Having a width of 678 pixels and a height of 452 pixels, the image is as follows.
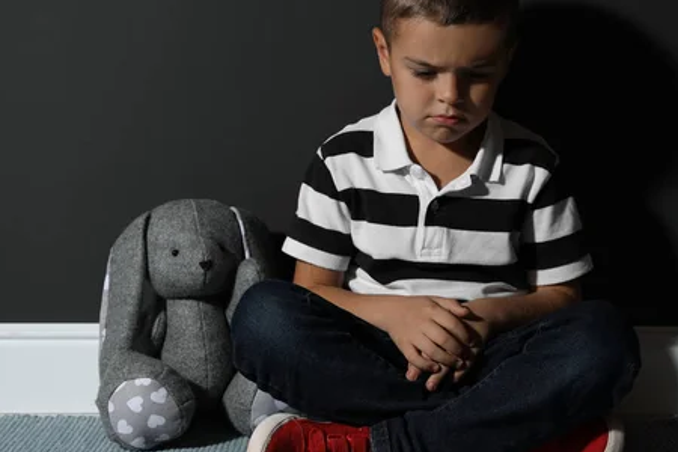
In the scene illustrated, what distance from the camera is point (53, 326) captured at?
5.17ft

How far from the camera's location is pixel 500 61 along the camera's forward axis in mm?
1280

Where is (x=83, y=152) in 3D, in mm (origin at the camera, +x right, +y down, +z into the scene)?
(-378, -108, 1556)

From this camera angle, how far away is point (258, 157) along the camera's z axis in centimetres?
156

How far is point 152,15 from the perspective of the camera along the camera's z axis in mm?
1526

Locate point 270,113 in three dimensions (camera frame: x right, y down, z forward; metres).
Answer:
(-0.10, -0.17, 1.55)

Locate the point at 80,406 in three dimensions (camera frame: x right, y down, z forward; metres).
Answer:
(-0.39, 0.27, 1.58)

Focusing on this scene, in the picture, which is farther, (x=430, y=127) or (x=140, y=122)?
(x=140, y=122)

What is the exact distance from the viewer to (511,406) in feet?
4.00

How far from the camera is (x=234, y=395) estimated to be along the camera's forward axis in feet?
4.70

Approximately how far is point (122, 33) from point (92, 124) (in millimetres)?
140

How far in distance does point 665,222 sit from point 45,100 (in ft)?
3.06

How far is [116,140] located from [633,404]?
0.86 m

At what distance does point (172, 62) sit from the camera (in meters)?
1.54

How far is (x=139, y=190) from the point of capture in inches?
61.7

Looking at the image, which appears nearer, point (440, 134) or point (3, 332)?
point (440, 134)

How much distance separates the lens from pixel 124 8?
5.00 feet

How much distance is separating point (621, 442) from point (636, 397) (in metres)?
0.34

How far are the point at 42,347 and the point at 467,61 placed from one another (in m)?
0.77

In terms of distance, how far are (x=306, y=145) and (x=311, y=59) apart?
5.0 inches

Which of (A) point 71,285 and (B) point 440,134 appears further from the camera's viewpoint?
(A) point 71,285
